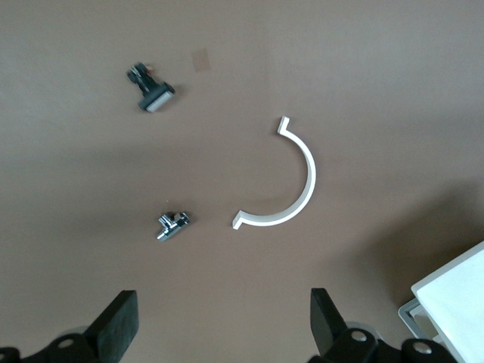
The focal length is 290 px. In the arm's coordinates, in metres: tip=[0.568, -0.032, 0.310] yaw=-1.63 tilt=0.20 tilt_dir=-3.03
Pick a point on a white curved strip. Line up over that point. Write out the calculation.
White curved strip: at (243, 217)
Where the gripper would land: (230, 167)
Offset right in the image ≈ 0.018 m
Offset up in the image ≈ -0.078 m
Image right, in the arm's axes = (cos(yaw), sin(yaw)) = (cos(-1.63), sin(-1.63)) = (-0.059, -0.998)
Image up, in the arm's axes = (-sin(yaw), cos(yaw)) = (0.998, -0.059)
Move = offset right × image right + offset up × image up = 0.018 × (-0.059, -0.998) + (-0.078) × (0.998, -0.059) = (-0.079, -0.013) m
Goal = tip + move = (0.568, -0.032) + (-0.079, -0.013) = (0.489, -0.045) m
Length of the move = √((-0.079)² + (-0.013)²) = 0.080 m
Lined up already (within 0.02 m)? 0.080 ≥ 0.02, so no
